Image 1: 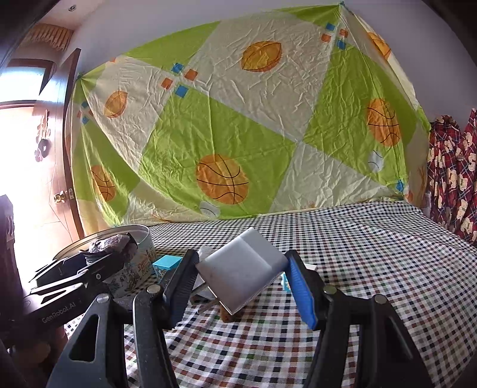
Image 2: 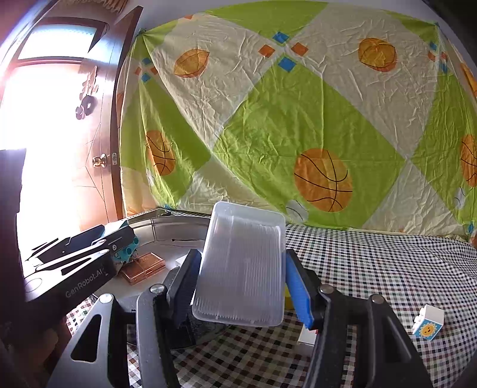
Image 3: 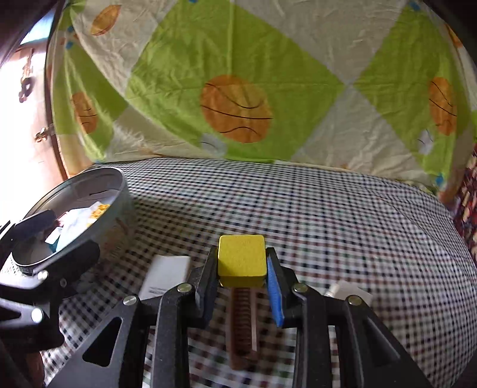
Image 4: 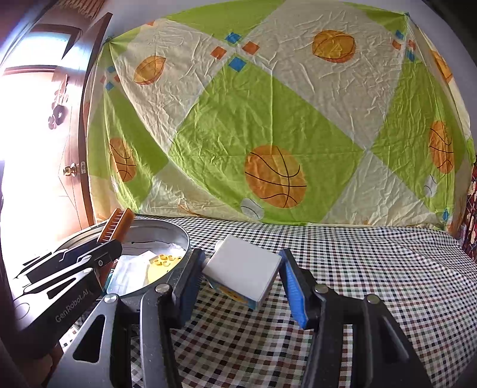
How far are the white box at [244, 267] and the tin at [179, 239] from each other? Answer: 25.8 cm
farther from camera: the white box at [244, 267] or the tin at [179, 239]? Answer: the tin
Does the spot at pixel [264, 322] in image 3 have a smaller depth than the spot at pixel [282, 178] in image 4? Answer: yes
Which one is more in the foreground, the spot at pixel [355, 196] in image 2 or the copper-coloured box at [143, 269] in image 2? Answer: the copper-coloured box at [143, 269] in image 2
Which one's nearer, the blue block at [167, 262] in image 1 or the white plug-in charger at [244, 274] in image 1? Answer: the white plug-in charger
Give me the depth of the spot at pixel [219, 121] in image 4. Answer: 42.4 cm
